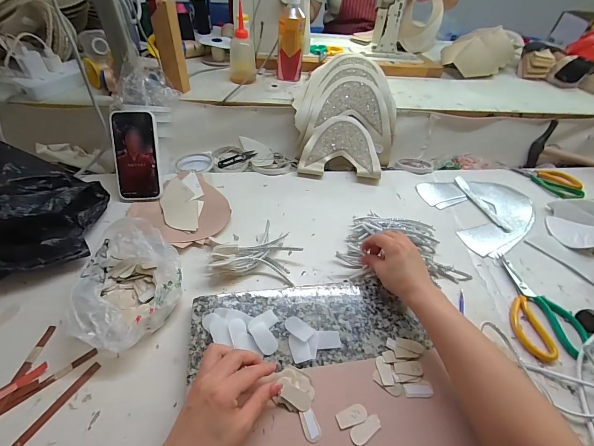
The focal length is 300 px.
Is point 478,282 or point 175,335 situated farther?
point 478,282

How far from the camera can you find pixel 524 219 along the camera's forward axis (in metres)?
0.647

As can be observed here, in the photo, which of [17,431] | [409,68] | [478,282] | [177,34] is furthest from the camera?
[409,68]

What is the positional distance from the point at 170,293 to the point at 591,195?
39.74 inches

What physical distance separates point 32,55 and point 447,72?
1070mm

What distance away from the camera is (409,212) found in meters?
0.643

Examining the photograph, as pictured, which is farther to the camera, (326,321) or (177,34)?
(177,34)

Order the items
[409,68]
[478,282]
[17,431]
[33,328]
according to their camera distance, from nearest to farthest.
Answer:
[17,431]
[33,328]
[478,282]
[409,68]

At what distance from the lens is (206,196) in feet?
1.954

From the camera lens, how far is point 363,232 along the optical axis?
550mm

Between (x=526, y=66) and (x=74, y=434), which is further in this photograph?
(x=526, y=66)

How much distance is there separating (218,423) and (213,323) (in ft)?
0.469

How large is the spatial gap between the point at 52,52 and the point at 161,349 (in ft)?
2.376

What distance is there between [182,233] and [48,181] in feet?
0.805

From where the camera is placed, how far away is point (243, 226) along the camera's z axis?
0.581 meters

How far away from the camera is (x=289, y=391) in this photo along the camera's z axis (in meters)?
0.366

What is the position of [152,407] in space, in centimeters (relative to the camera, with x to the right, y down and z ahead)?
(-18.1, 23.0, 37.5)

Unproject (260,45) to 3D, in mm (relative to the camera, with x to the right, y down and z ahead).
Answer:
(-102, -499, 846)

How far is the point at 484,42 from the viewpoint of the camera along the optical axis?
820 mm

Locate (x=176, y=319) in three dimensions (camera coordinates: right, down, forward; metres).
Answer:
(-0.181, 0.144, 0.449)

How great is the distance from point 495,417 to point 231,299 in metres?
0.345

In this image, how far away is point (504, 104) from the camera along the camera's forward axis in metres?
0.791

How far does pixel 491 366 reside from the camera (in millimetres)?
328
